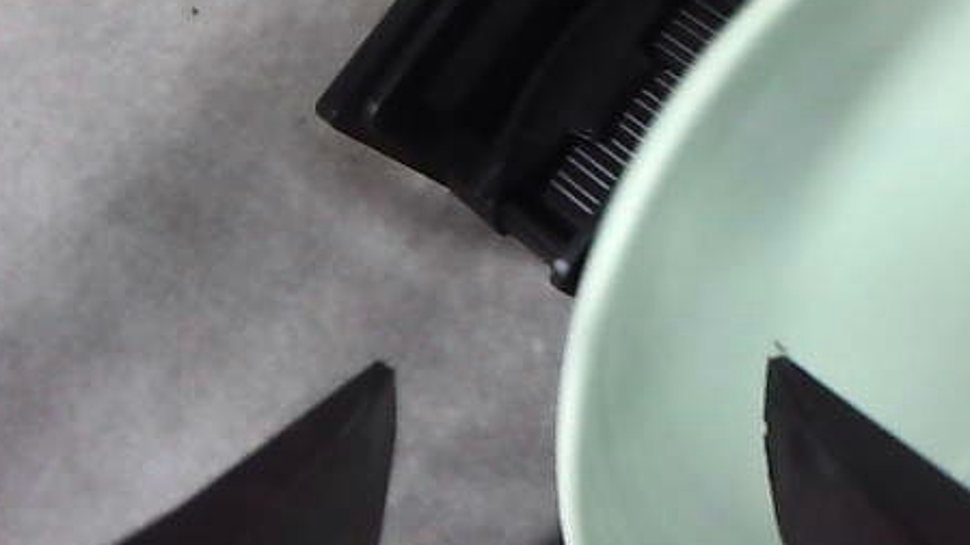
The gap from the gripper tips to the green plate at 904,184 is around 4.4in.
